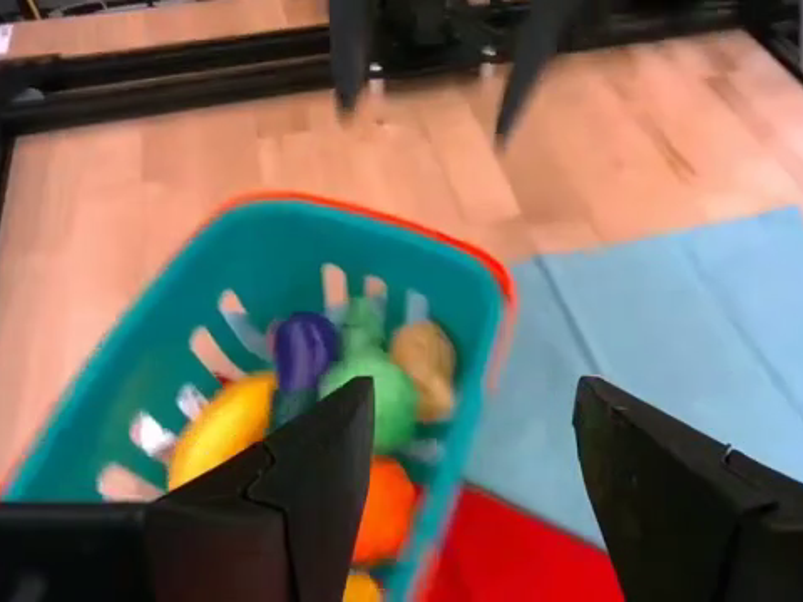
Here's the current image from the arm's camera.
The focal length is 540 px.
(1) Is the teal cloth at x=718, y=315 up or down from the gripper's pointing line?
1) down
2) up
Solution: 1
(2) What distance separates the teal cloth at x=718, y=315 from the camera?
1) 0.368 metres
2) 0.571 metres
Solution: 1
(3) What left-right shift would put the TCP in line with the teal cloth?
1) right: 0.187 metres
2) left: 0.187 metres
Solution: 1
